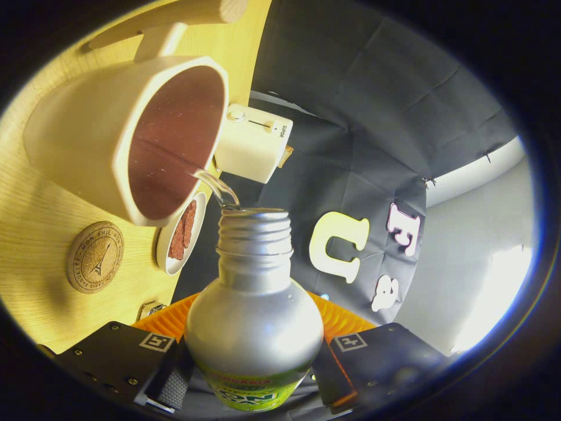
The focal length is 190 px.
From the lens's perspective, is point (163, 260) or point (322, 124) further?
point (322, 124)

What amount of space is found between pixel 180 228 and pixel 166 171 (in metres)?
0.252

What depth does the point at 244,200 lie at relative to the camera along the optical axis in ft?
2.248

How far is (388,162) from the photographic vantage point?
103.1cm

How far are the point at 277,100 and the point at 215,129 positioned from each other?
1021mm

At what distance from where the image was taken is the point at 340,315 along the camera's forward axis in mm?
93

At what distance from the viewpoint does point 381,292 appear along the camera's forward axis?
856mm

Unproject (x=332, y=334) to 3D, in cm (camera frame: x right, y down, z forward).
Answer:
(2.9, 7.1, 7.5)

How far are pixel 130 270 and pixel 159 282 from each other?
5.82 inches

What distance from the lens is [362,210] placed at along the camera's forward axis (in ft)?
2.867

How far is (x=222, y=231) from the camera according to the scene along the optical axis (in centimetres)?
7.7

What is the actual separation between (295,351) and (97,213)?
178mm

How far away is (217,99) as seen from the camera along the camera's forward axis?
0.073 meters

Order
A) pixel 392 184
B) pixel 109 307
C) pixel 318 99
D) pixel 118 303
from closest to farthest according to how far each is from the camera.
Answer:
1. pixel 109 307
2. pixel 118 303
3. pixel 318 99
4. pixel 392 184

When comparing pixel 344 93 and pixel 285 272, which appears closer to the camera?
pixel 285 272

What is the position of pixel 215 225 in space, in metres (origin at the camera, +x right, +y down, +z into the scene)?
(-0.220, 0.058, 0.629)

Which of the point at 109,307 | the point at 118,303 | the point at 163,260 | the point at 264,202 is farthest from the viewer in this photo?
the point at 264,202

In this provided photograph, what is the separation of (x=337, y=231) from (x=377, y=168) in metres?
0.527

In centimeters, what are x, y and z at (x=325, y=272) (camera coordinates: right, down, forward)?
(19.3, 29.0, 74.7)

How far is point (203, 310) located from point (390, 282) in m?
1.136

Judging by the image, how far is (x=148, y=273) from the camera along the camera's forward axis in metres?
0.234

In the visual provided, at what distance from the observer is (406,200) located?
1033 mm

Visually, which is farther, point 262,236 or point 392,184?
point 392,184
